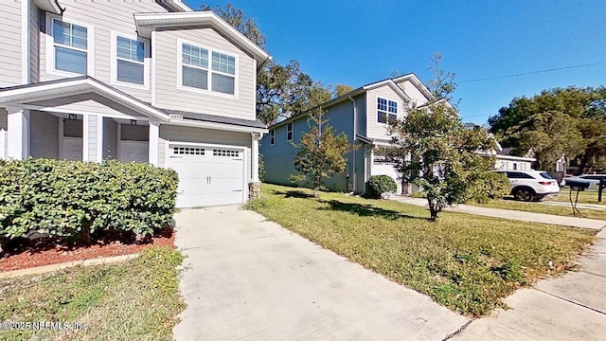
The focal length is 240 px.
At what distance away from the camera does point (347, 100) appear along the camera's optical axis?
15219mm

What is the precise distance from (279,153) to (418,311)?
18.9 m

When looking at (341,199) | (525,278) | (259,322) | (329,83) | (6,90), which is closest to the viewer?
(259,322)

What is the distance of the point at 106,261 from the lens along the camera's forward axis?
161 inches

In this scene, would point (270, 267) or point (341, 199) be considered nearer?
point (270, 267)

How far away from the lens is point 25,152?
20.1ft

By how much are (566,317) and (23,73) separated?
12012 millimetres

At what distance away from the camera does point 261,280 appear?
359 centimetres

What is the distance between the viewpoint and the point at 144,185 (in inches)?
187

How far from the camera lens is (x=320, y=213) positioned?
830cm

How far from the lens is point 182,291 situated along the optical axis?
3.24 meters

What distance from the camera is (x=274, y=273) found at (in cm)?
385

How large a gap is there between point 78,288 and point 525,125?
43.9 m

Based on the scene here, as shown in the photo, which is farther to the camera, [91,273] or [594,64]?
[594,64]

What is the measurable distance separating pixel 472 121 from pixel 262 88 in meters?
22.4

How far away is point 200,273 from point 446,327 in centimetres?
337

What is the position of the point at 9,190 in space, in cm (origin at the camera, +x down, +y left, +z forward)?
(32, 459, 379)

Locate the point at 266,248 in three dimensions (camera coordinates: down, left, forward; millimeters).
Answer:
(1613, 753, 5004)

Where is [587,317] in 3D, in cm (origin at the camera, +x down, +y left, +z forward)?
(167, -322, 274)

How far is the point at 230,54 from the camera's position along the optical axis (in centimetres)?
955

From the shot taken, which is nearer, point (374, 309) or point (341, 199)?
point (374, 309)

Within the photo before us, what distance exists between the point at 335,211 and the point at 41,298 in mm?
7195

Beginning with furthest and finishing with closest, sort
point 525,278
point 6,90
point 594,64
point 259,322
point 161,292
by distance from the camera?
1. point 594,64
2. point 6,90
3. point 525,278
4. point 161,292
5. point 259,322
